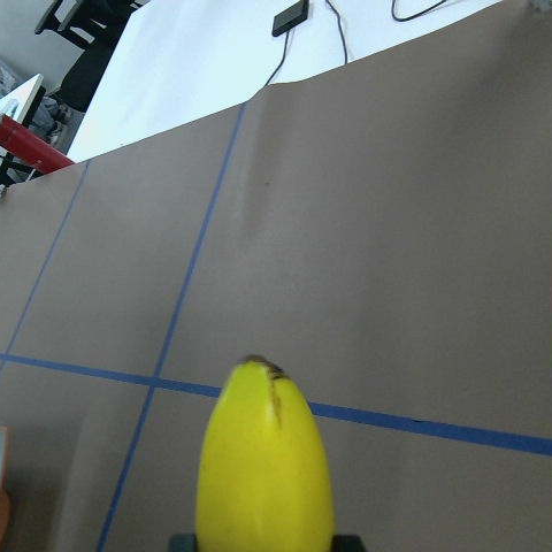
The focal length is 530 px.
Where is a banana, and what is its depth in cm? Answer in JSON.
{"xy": [262, 500], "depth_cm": 13.7}
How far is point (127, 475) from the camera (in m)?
0.561
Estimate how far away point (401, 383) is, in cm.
40.5
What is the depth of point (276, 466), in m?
0.140
